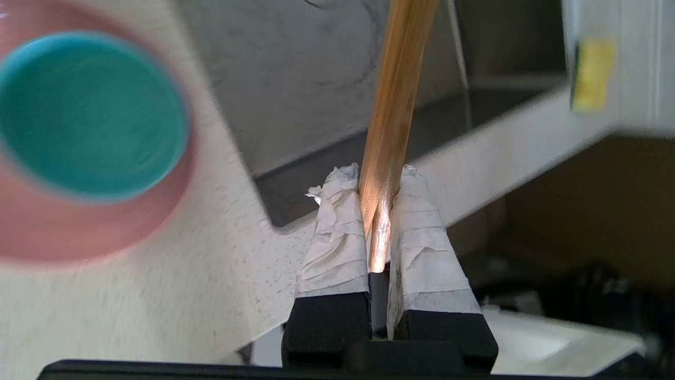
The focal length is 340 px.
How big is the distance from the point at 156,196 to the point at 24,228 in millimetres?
97

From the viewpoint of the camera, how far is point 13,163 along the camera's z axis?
10.05 inches

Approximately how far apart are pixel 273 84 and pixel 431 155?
0.288 meters

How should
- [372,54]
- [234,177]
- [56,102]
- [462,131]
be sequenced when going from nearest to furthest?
[56,102] → [234,177] → [462,131] → [372,54]

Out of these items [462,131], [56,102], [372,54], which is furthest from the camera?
[372,54]

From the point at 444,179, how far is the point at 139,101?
0.348 m

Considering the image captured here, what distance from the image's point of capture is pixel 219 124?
1.066ft

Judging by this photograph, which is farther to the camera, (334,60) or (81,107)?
(334,60)

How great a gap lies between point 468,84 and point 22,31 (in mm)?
662

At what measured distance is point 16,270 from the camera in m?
0.280

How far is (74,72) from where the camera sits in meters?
0.264

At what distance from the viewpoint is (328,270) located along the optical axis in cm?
8.7

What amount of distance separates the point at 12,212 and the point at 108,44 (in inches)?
6.03

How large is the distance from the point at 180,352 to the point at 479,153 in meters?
0.432

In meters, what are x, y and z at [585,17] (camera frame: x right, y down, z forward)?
(0.397, -0.288, 0.543)

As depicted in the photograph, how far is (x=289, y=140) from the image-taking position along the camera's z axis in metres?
0.584

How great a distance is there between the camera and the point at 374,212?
114mm

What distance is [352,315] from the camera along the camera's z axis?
0.248ft

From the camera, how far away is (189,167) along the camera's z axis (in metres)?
0.314

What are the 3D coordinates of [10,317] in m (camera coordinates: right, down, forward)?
(-0.280, 0.103, 0.285)

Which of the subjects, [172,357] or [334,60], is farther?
[334,60]

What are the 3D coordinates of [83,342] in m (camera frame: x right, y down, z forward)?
(-0.240, 0.138, 0.313)

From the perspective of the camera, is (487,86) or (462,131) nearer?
(462,131)
